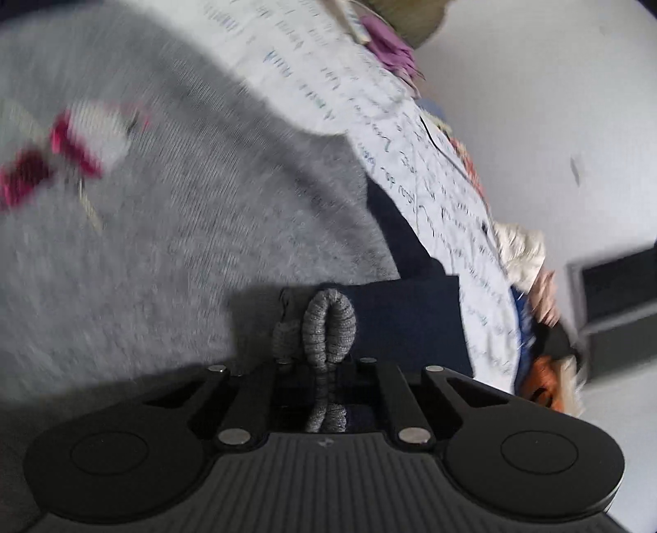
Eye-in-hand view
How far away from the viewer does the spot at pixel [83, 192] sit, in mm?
82 mm
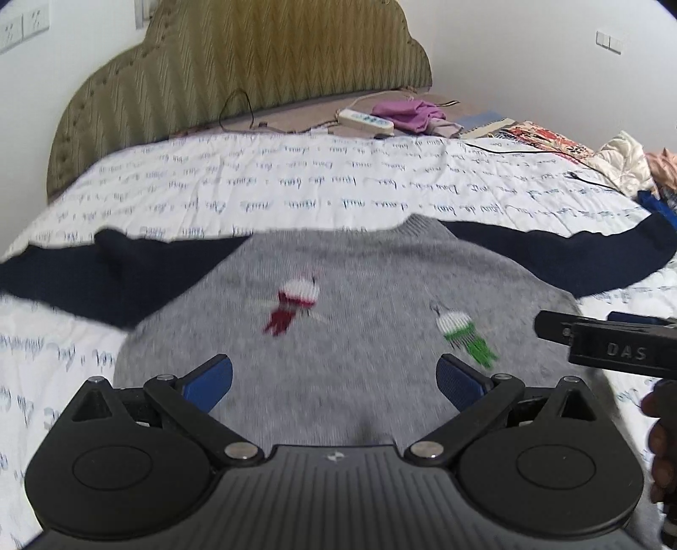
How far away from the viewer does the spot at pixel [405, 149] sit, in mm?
576 mm
